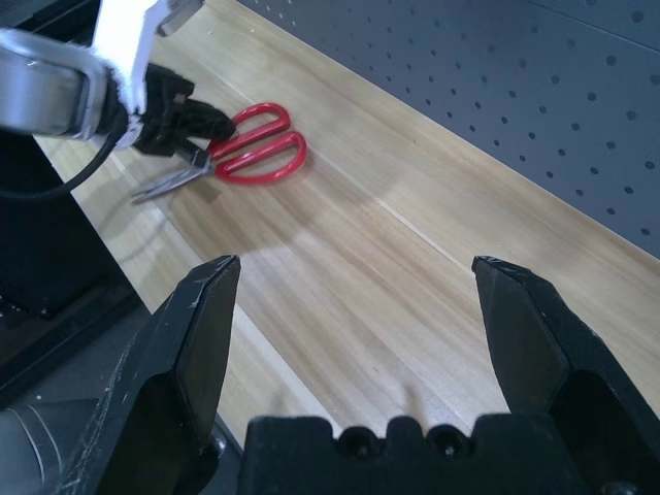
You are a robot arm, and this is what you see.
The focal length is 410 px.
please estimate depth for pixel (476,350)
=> I'd say 26.0 centimetres.
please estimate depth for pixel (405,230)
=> I'd say 31.4 centimetres.
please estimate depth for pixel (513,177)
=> I'd say 32.7 centimetres.
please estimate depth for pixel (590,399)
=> I'd say 7.8 centimetres.
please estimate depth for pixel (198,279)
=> I'd say 10.6 centimetres.
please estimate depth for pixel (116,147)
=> I'd say 29.2 centimetres.
